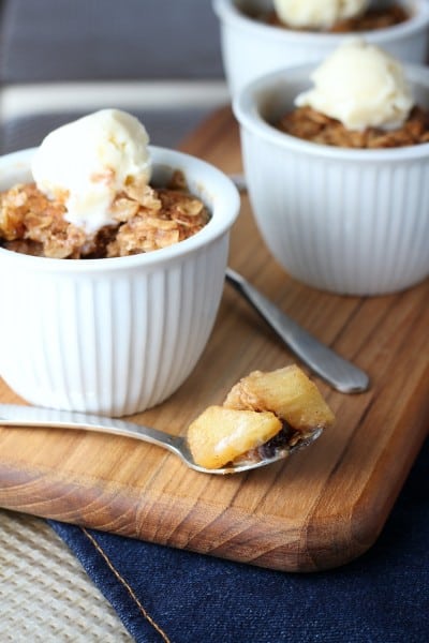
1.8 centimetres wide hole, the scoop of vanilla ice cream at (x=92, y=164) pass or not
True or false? False
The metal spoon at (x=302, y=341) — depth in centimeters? 59.0 centimetres
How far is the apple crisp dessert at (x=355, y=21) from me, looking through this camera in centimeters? 73.6 centimetres
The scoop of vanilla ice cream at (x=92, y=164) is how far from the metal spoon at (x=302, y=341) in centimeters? 10.2 centimetres
